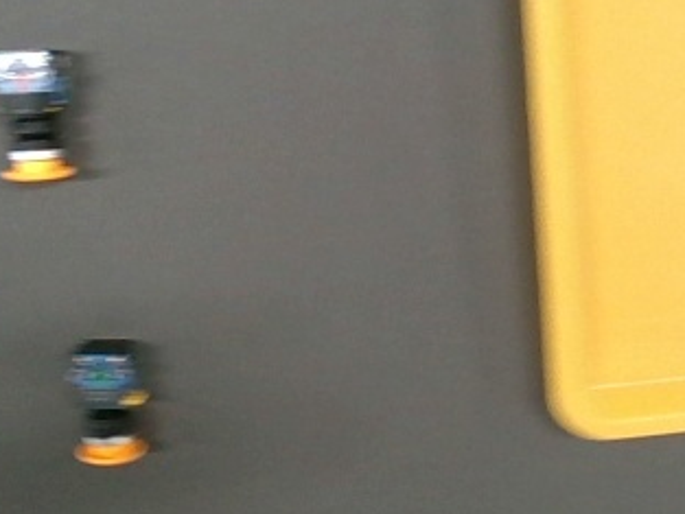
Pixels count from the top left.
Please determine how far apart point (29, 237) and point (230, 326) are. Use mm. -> 143 mm
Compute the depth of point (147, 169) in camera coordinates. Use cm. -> 53.8 cm
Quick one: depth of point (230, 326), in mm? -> 566 mm
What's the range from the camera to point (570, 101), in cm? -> 51.4 cm
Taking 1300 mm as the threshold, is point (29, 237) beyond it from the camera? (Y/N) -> N
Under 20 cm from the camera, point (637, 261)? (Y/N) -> N
